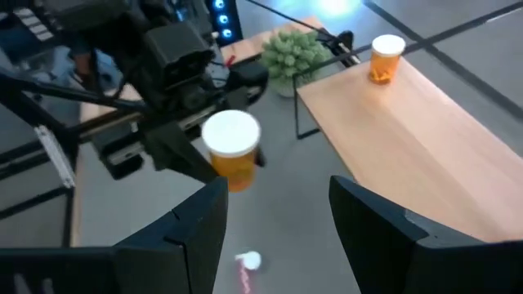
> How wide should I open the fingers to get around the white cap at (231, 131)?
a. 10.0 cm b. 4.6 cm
b
